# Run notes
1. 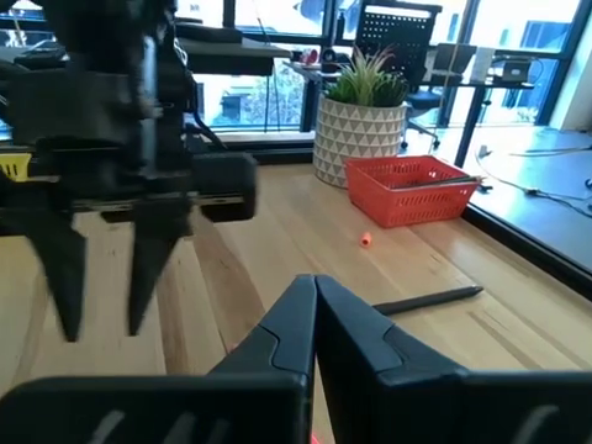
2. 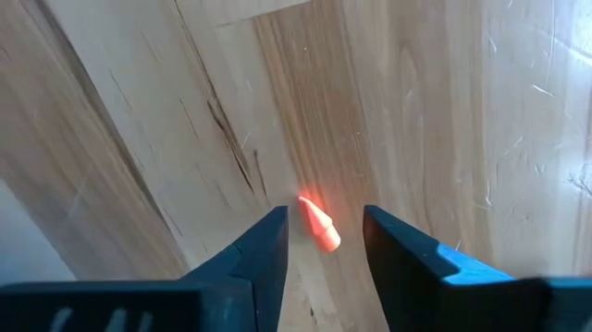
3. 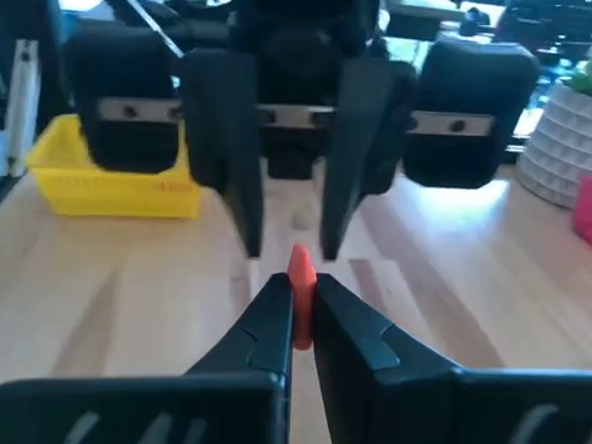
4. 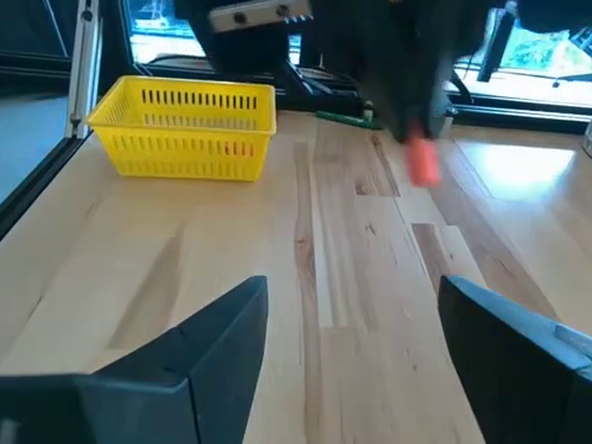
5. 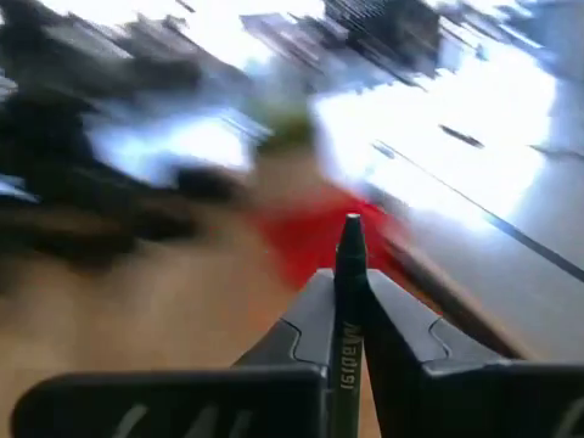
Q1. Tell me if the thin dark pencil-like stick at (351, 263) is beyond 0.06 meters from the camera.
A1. Yes.

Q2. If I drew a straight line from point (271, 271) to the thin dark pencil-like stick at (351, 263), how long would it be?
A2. 0.40 meters.

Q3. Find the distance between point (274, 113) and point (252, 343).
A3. 0.28 meters.

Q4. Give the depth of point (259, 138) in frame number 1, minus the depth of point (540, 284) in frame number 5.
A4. -0.81 meters.

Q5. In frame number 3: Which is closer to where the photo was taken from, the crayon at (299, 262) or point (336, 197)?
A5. The crayon at (299, 262).

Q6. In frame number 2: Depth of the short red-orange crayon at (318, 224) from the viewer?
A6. 0.13 meters.

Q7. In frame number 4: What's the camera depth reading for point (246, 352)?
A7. 0.08 meters.

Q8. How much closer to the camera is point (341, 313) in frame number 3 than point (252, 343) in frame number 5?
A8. 0.32 meters.

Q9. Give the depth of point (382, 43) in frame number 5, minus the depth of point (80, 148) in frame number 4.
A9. 1.90 meters.

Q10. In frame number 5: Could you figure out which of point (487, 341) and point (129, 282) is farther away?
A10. Point (129, 282).

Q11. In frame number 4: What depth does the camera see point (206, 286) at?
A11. 0.28 meters.

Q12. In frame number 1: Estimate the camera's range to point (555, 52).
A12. 4.48 meters.

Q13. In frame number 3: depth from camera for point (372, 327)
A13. 0.08 meters.

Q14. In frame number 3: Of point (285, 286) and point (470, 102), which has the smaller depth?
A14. Point (285, 286).

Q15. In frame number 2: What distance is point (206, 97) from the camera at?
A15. 0.11 meters.

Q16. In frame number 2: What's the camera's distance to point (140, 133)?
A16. 0.11 meters.

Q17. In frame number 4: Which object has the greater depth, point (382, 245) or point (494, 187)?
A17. Point (494, 187).

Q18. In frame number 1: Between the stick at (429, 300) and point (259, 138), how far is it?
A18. 0.48 meters.

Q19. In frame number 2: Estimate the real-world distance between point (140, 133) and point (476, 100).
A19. 0.13 meters.

